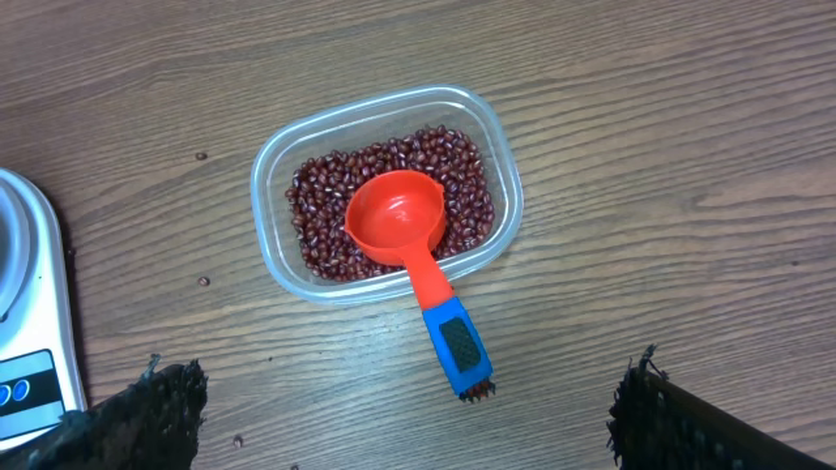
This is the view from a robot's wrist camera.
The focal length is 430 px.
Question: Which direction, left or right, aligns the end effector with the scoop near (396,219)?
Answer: Left.

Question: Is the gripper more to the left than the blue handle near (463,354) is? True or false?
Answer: True.

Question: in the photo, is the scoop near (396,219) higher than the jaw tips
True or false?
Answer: True.

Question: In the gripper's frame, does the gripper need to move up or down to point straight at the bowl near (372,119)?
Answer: Up.

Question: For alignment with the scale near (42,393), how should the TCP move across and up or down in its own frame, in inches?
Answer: 10.6 in left, then 6.3 in down.

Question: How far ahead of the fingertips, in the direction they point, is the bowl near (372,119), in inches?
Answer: Approximately 8.1 in.

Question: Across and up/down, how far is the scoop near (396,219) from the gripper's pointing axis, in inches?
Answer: 0.5 in left, then 1.6 in down.

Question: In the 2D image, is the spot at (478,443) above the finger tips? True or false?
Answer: False.

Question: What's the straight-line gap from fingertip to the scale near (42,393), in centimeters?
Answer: Approximately 35.1 cm.

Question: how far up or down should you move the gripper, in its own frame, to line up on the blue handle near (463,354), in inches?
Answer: 2.7 in down.

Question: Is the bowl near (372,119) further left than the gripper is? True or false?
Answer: True.

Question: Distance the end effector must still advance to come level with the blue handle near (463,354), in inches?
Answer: Approximately 3.6 in.

